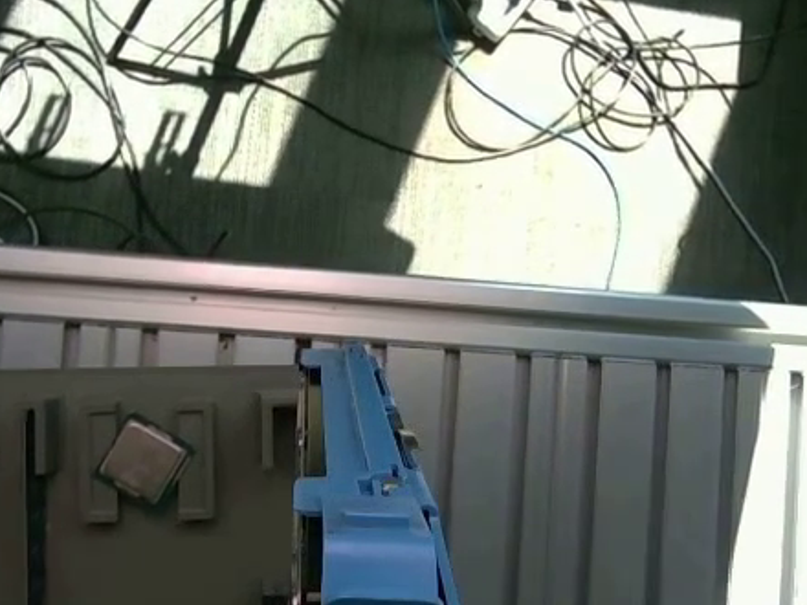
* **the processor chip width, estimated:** 0.035 m.
